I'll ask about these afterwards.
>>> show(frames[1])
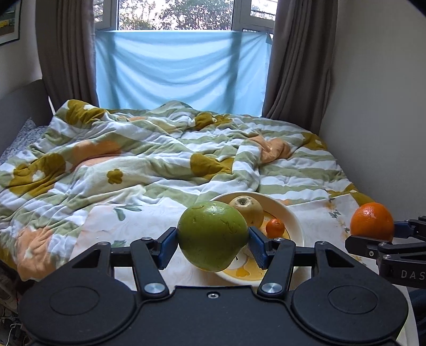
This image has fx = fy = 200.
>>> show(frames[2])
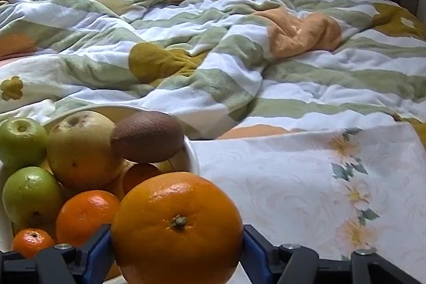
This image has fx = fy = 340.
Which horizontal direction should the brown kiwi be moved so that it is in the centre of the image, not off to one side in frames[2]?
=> right
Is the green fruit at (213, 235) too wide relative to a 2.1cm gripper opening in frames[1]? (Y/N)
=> Y
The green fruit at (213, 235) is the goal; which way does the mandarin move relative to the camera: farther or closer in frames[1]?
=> closer
